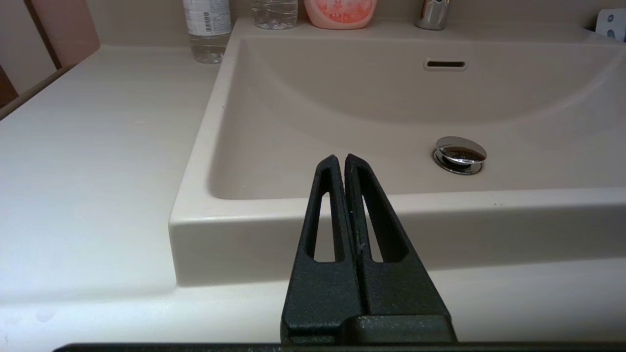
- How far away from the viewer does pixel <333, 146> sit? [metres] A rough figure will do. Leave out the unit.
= 0.40
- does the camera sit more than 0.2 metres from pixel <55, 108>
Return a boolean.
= True
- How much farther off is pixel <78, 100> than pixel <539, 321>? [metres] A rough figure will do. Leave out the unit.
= 0.18
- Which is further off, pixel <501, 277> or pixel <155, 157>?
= pixel <155, 157>
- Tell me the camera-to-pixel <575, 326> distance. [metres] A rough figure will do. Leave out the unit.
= 0.18
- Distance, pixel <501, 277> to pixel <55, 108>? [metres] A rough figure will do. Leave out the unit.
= 0.45
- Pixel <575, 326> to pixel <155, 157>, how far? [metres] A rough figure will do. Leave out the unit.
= 0.33
